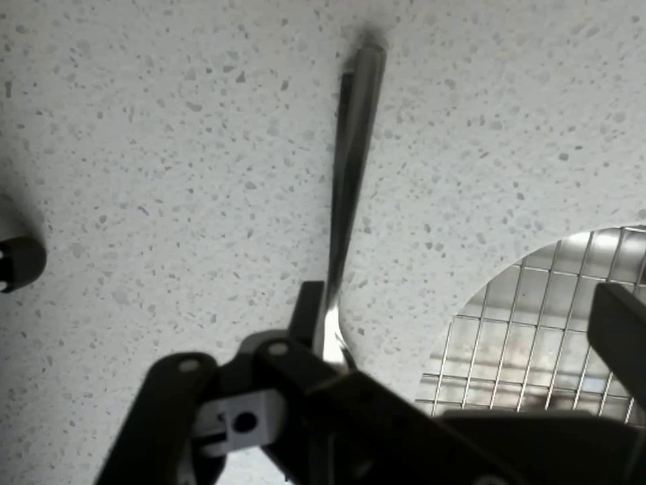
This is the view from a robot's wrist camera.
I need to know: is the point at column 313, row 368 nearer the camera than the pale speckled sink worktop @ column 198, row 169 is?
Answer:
Yes.
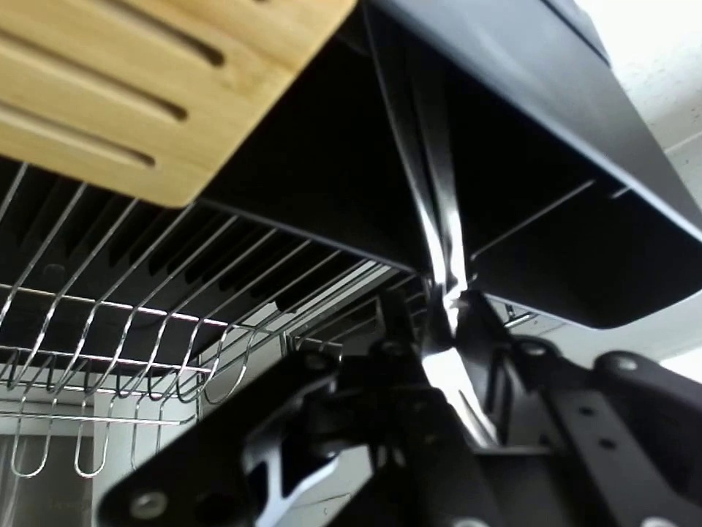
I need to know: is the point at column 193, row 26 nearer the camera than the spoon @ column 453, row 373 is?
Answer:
Yes.
